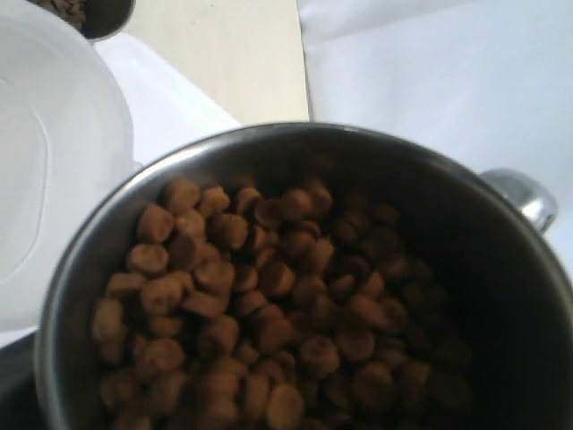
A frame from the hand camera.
distance the surface at (359, 30) to the surface at (440, 74)	4.3 inches
nearer of the surface at (117, 210) and the surface at (359, 30)	The surface at (117, 210)
farther target (the surface at (233, 179), the surface at (275, 81))	The surface at (275, 81)
depth separation the surface at (373, 181) to the surface at (440, 74)	13.9 inches
the surface at (154, 217) depth (from camera)	3.8 inches
